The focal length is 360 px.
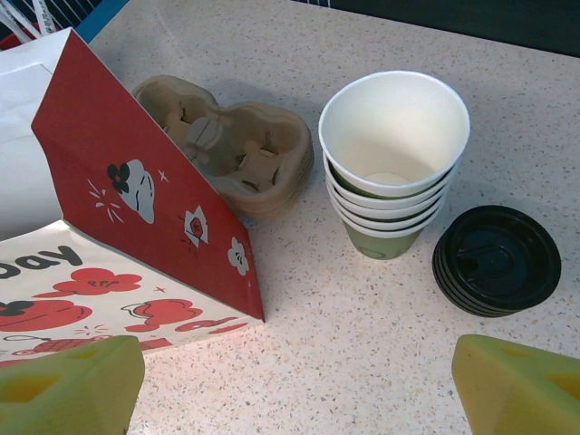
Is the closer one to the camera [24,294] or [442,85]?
[24,294]

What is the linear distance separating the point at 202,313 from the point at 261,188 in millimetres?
151

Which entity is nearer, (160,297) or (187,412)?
(160,297)

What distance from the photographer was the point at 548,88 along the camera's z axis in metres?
0.406

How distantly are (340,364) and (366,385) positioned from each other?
29 mm

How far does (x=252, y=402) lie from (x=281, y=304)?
9.5 centimetres

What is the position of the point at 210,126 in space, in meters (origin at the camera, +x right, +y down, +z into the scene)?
(-0.081, -0.095, 0.357)

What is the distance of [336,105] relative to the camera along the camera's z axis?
232 millimetres

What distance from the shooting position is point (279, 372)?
337 millimetres

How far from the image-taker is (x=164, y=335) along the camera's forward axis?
30.2 cm

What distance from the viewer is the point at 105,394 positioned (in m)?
0.077

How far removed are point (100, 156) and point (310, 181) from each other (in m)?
0.272

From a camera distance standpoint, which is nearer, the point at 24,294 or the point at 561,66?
the point at 24,294

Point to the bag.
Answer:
[135,198]

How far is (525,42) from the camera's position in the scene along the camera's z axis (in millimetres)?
433

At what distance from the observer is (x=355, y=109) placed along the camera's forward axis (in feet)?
0.788

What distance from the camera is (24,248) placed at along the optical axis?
13.2cm

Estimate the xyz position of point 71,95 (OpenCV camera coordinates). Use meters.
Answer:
(-0.101, -0.058, 0.161)
